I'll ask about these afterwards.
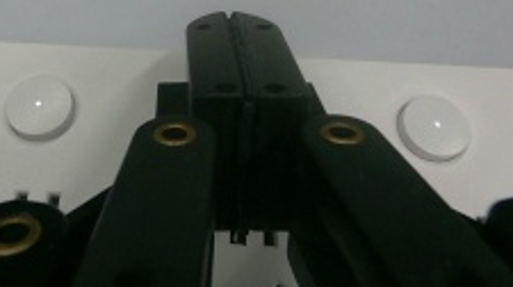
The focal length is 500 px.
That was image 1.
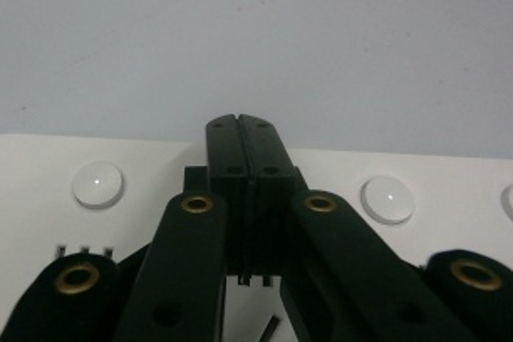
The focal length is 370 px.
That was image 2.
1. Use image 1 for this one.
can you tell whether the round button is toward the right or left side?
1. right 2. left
1
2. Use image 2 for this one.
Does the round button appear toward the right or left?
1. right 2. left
1
